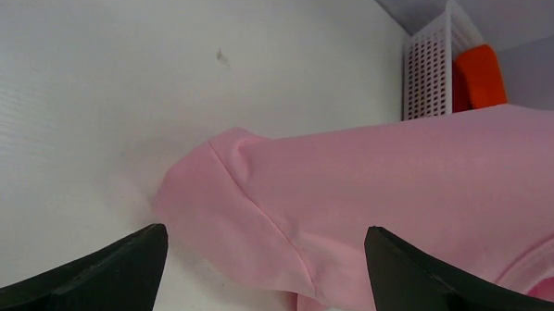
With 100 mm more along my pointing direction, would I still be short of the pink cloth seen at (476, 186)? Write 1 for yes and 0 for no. 0
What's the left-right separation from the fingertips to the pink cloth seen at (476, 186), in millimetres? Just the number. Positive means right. 123
